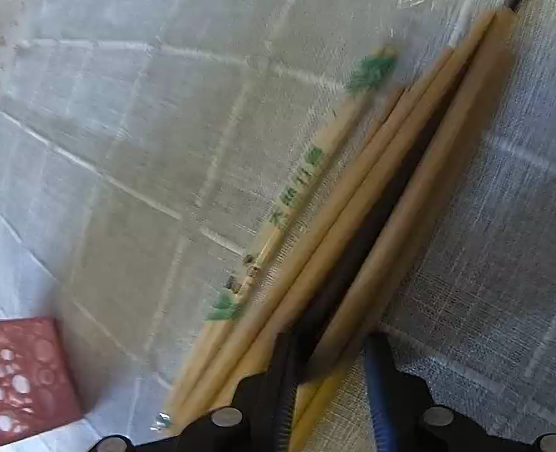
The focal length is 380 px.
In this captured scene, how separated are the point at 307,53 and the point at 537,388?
5.70 inches

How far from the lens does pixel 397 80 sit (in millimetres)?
122

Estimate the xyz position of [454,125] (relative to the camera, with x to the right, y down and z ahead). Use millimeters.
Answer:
(53, -32, 107)

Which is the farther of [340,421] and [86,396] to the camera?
[86,396]

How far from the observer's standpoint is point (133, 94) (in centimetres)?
18.4

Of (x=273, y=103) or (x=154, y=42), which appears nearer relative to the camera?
(x=273, y=103)

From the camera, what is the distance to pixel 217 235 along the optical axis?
15.1 cm

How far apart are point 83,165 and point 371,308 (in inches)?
6.91

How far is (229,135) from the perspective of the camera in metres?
0.152

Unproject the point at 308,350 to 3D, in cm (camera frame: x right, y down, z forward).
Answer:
(0.9, 4.1, 12.2)

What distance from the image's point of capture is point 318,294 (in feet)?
0.401

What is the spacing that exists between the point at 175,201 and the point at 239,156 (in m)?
0.036

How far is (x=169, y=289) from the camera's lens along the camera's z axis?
16.2cm

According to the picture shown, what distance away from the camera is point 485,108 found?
106mm

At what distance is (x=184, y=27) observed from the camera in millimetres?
171

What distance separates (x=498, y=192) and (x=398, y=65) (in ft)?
0.182

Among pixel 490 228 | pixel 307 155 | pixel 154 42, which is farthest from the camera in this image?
pixel 154 42

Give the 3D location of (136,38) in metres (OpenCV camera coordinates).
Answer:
(-0.082, -0.104, 0.189)

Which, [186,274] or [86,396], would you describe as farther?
[86,396]

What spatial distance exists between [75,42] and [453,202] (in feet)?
0.861

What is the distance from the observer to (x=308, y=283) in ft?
0.402

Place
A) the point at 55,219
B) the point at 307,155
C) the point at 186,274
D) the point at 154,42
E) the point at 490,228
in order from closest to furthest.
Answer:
1. the point at 490,228
2. the point at 307,155
3. the point at 186,274
4. the point at 154,42
5. the point at 55,219

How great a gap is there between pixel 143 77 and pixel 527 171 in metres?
0.177
